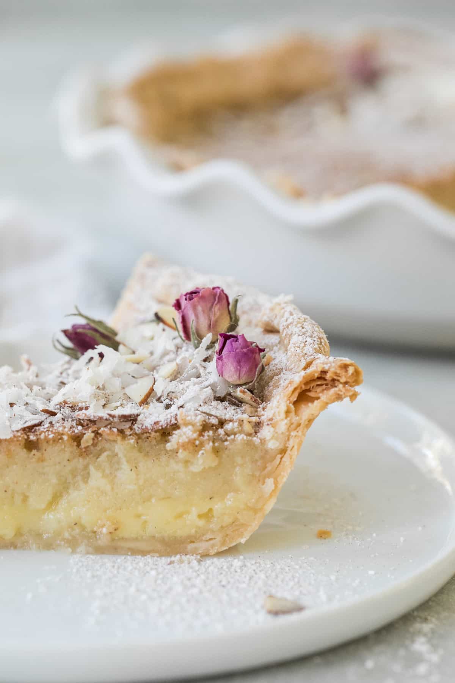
How far does the camera sit from the dried rose bud at (87, 337), in centimetres?

33.7

Tell which is farther away: the sliced almond at (281, 605) or the green leaf on rose bud at (99, 329).

green leaf on rose bud

If you stretched a string from the green leaf on rose bud at (99, 329) straight to the purple rose bud at (203, 311), how long would it be, in centimetres?

3.0

Say the depth of the purple rose bud at (203, 311). (in centimetres)

32.8

How far from the camera would you say point (340, 495) is, in centimetres?

32.9

